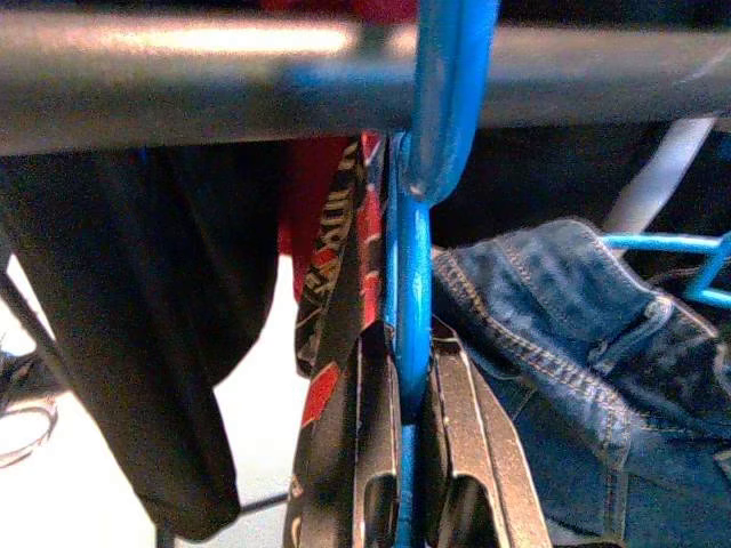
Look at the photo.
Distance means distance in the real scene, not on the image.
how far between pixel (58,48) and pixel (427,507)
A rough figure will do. approx. 10 centimeters
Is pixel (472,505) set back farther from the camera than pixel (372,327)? no
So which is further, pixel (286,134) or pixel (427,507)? pixel (286,134)
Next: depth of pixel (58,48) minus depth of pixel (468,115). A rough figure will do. approx. 2 centimeters
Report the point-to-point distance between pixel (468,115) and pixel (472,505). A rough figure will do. approx. 6 centimeters
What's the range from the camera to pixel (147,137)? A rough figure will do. approx. 10 centimeters
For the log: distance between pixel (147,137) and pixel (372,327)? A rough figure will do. approx. 6 centimeters
